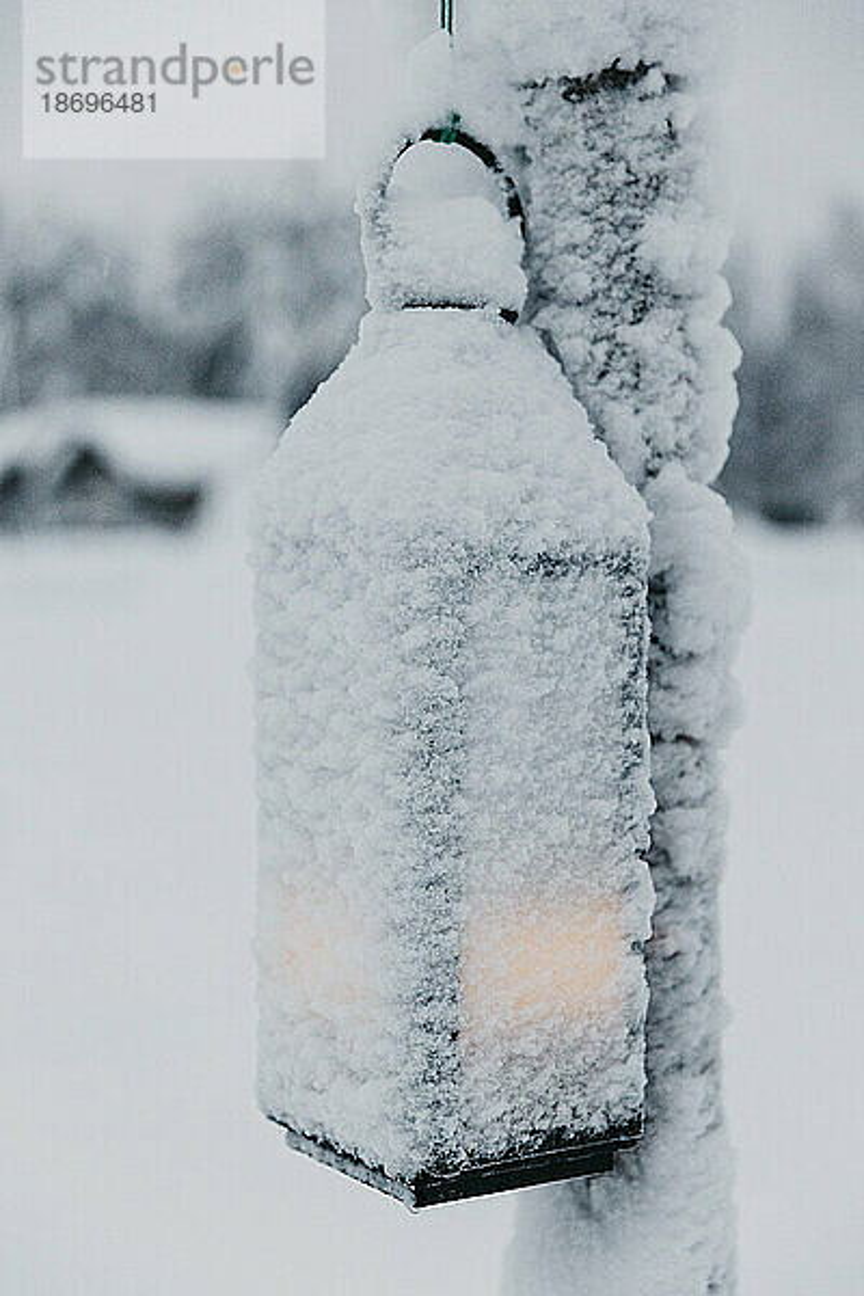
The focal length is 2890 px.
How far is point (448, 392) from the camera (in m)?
1.065
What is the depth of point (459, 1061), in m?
1.060
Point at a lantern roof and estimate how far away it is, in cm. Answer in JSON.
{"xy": [448, 443], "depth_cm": 105.5}
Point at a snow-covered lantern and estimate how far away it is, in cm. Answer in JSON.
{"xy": [454, 737], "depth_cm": 104.3}
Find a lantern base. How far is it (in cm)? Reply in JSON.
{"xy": [478, 1173], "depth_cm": 106.8}
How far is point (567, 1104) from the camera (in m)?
1.091
